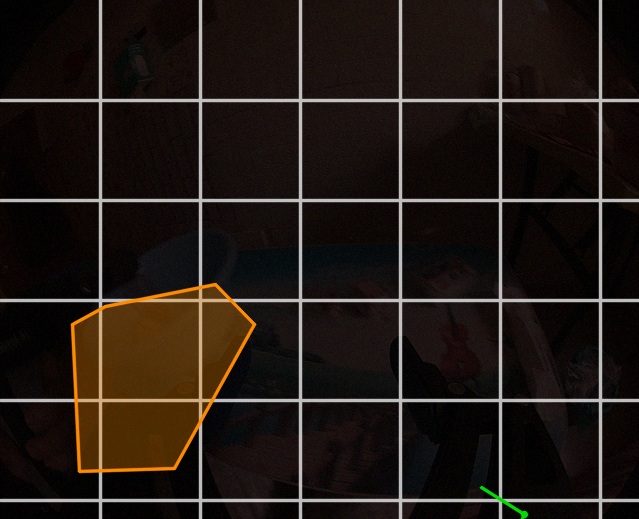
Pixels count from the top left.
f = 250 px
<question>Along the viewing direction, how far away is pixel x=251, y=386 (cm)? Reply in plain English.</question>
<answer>Maybe 23.2 cm.</answer>
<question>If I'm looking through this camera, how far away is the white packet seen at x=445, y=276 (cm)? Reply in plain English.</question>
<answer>It's roughly 27.8 cm from the lens.</answer>
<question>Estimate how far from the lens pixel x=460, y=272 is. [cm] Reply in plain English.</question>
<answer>About 27.8 cm.</answer>
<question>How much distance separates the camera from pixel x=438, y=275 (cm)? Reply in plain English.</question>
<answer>About 28.2 cm.</answer>
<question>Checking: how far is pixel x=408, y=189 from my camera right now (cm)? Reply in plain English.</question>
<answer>About 72.5 cm.</answer>
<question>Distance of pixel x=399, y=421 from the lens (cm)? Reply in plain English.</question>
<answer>About 17.8 cm from the camera.</answer>
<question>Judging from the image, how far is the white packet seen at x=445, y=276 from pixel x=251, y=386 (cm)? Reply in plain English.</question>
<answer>About 26.2 cm, straight-line.</answer>
